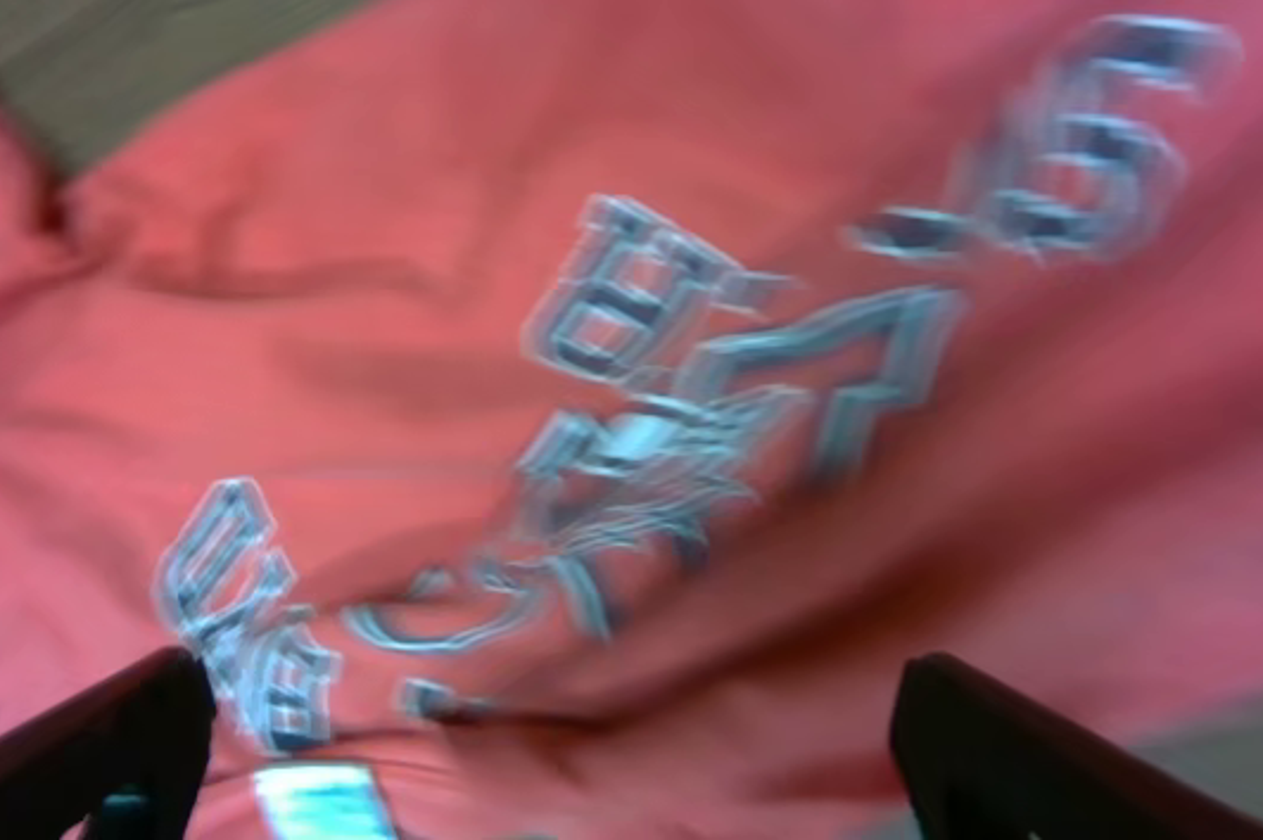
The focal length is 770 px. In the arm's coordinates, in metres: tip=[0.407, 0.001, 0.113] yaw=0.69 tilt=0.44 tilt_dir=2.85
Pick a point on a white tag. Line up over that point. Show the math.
White tag: pixel (324, 803)
Going straight down, the gripper lands at: (664, 508)
Gap right in the picture ≈ -0.107 m
Gap up in the picture ≈ -0.103 m
Picture right, in the arm's axes = (cos(yaw), sin(yaw)) = (cos(0.69), sin(0.69)) = (0.771, 0.637)
Picture up, in the arm's axes = (-sin(yaw), cos(yaw)) = (-0.637, 0.771)
Move = gap right * picture right + gap up * picture up = -0.107 * (0.771, 0.637) + (-0.103) * (-0.637, 0.771) = (-0.017, -0.148) m
Target = tip + move = (0.407, 0.001) + (-0.017, -0.148) = (0.390, -0.147) m
Distance to move = sqrt((-0.017)^2 + (-0.148)^2) = 0.149 m
Already lined up (within 0.02 m)? 0.149 >= 0.02, so no
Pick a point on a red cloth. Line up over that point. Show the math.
Red cloth: pixel (250, 319)
Going straight down, the gripper lands at: (664, 508)
Gap right in the picture ≈ -0.132 m
Gap up in the picture ≈ 0.052 m
Picture right, in the arm's axes = (cos(yaw), sin(yaw)) = (cos(0.69), sin(0.69)) = (0.771, 0.637)
Picture up, in the arm's axes = (-sin(yaw), cos(yaw)) = (-0.637, 0.771)
Move = gap right * picture right + gap up * picture up = -0.132 * (0.771, 0.637) + 0.052 * (-0.637, 0.771) = (-0.135, -0.044) m
Target = tip + move = (0.407, 0.001) + (-0.135, -0.044) = (0.272, -0.043) m
Distance to move = sqrt((-0.135)^2 + (-0.044)^2) = 0.142 m
Already lined up (within 0.02 m)? 0.142 >= 0.02, so no
